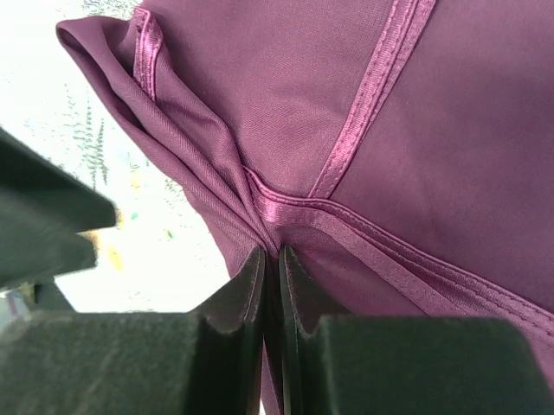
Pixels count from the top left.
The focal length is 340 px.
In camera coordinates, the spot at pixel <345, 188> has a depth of 126 millimetres.
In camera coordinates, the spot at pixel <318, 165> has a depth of 128 millimetres.
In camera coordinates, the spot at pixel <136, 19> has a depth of 156 millimetres.
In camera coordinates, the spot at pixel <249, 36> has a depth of 138 millimetres.
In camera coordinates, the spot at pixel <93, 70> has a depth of 164 millimetres.
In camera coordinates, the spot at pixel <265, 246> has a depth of 140 millimetres.
